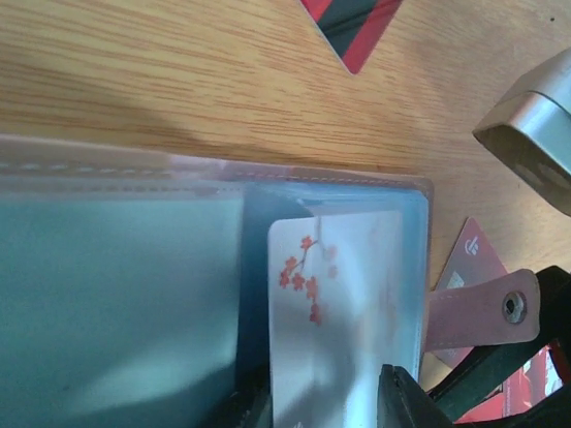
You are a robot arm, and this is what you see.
**Question:** As seen in this image, should the gripper go up or down to move away from the red VIP card at pixel (352, 25)?
**Answer:** Down

**Question:** From the camera's view, compared with the white blossom-printed credit card at pixel (334, 264), is the card holder at pixel (134, 268) right or left?
**Answer:** Left

**Question:** As seen in the frame, should the red VIP card at pixel (352, 25) be carried up or down to reach the white blossom-printed credit card at pixel (334, 264)?
**Answer:** Down

**Question:** Please say whether the red VIP card at pixel (352, 25) appears left or right of the card holder at pixel (134, 268) in the photo.
**Answer:** Right

**Question:** On screen, must the card holder at pixel (134, 268) move down or up to reach the red VIP card at pixel (352, 25)?
**Answer:** Up

**Question:** Seen from the camera, does the red VIP card at pixel (352, 25) have to move closer or farther to get over to the card holder at pixel (134, 268)?
**Answer:** Closer

